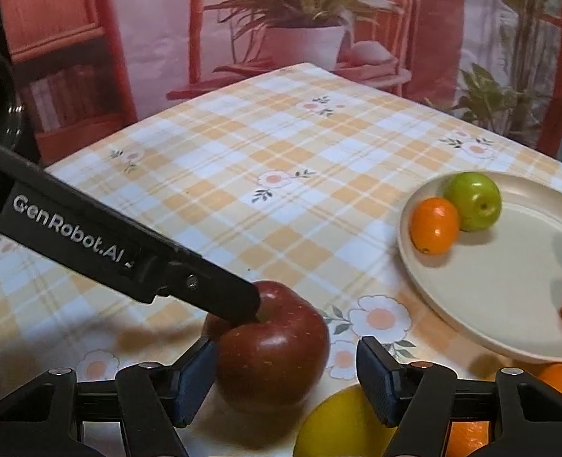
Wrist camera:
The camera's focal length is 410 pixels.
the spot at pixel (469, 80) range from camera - 77.2 centimeters
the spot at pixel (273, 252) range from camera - 29.8 centimeters
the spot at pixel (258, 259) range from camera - 29.3 centimeters
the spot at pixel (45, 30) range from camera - 55.2 centimeters
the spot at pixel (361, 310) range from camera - 25.1 centimeters
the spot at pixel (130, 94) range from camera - 67.0 centimeters
